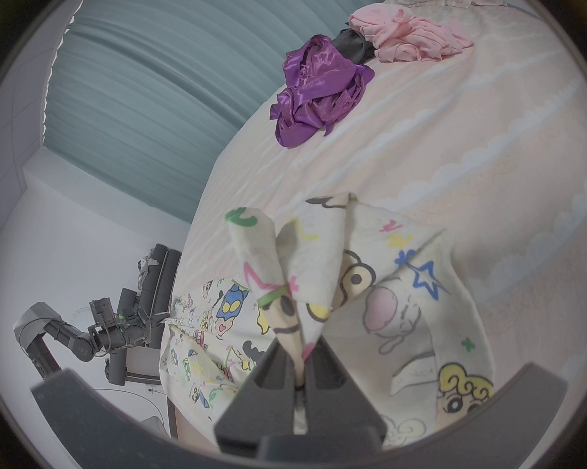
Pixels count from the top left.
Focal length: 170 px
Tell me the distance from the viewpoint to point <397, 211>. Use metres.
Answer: ~0.108 metres.
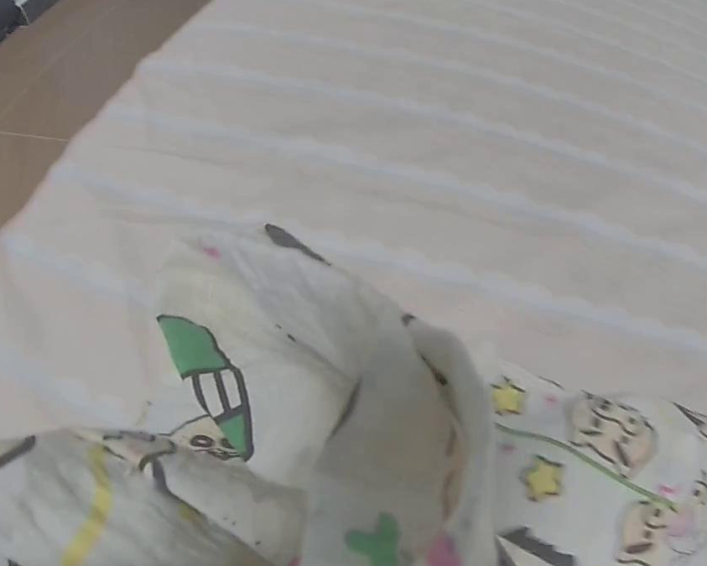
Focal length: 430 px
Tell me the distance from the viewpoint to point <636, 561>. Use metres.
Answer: ~0.164 metres.
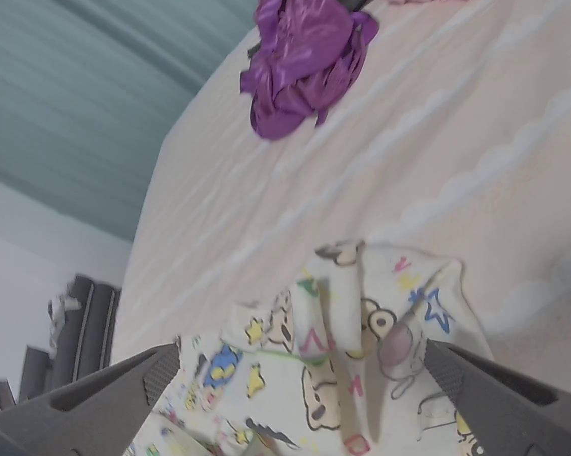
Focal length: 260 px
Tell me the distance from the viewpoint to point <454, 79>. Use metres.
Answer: ~0.162 metres.
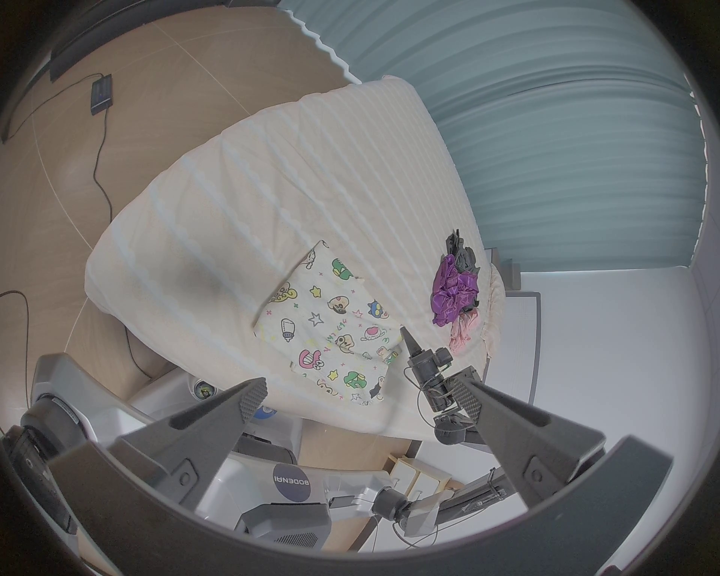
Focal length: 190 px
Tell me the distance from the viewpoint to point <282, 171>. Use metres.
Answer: ~0.315 metres.
